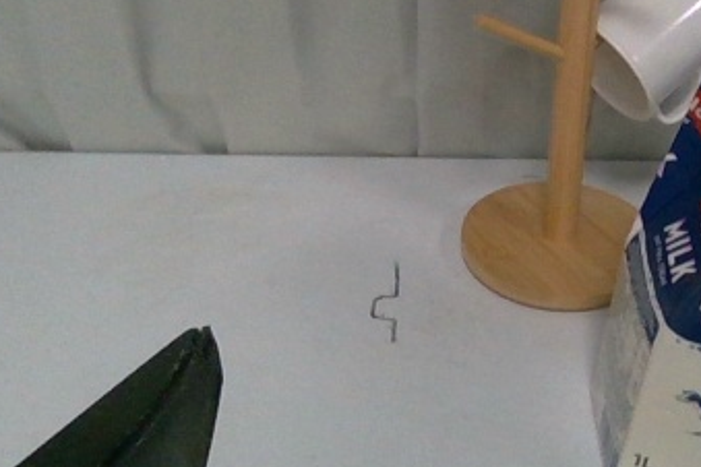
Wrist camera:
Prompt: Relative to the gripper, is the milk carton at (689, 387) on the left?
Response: No

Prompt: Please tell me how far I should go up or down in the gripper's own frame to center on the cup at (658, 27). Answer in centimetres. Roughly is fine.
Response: Down: 9 centimetres

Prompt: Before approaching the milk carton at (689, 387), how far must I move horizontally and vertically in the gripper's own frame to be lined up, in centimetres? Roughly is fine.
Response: Right: 8 centimetres; down: 17 centimetres

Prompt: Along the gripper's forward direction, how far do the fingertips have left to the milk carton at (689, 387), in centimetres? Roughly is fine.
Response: Approx. 16 centimetres

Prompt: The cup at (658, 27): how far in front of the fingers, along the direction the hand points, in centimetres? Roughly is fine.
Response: Approx. 36 centimetres

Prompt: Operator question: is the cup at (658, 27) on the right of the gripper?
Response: Yes

